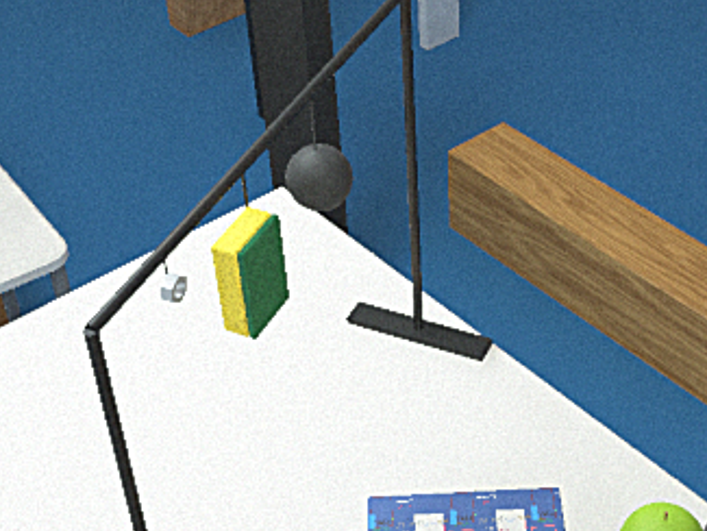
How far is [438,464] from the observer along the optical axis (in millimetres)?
1401

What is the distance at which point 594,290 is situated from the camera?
2.817m

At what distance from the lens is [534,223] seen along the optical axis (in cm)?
288.5

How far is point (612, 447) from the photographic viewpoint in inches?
55.25

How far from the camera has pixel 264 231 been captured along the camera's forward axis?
1089mm

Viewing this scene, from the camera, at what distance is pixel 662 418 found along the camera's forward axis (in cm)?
267.1

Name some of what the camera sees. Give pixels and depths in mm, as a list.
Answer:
- ball [318,177]: 1189 mm

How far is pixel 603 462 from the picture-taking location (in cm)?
138.9
